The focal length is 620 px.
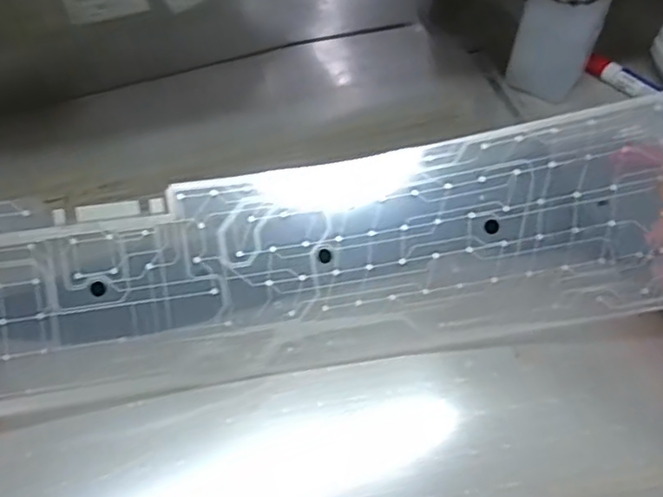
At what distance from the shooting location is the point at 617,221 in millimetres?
333

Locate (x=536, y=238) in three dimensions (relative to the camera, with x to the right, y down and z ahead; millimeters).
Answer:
(112, -6, 339)

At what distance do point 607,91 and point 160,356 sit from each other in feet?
1.408

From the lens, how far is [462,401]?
0.327 m

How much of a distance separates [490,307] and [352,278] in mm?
76

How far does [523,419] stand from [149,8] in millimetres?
397

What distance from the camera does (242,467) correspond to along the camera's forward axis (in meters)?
0.312

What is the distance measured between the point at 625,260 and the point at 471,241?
0.260 feet

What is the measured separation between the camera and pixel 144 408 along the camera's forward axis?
0.324 m

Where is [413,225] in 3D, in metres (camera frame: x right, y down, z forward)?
(0.046, -0.013, 0.347)

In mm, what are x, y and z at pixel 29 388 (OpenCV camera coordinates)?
(-158, 73, 317)

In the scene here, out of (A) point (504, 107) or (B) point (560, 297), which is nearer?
(B) point (560, 297)

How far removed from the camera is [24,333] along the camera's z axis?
320mm

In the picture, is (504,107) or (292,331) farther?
(504,107)

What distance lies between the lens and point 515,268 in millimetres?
338

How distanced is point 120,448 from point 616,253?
280 mm

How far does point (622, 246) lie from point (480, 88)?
8.82 inches

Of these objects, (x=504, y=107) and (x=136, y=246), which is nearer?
(x=136, y=246)

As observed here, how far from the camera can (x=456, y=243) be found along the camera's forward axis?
34.4cm

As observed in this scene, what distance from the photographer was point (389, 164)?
1.163 ft

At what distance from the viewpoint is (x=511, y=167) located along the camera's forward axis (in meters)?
0.345
